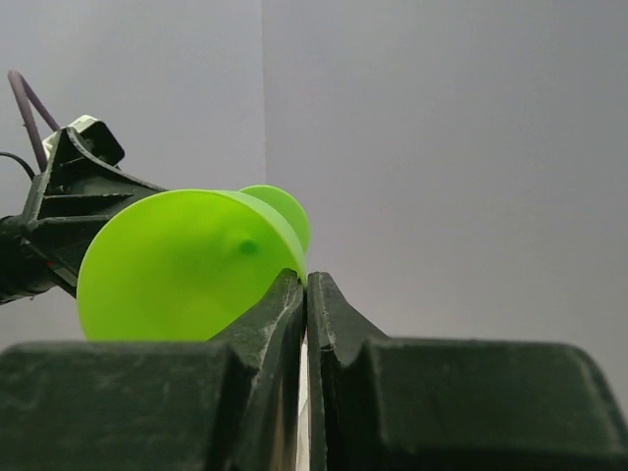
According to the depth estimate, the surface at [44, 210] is 214 millimetres from the camera.
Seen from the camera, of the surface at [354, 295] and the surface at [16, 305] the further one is the surface at [354, 295].
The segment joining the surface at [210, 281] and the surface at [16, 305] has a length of 721 millimetres.
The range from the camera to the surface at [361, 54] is 712 millimetres.
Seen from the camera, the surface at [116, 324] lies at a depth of 146 millimetres.
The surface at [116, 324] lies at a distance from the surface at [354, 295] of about 763 millimetres.
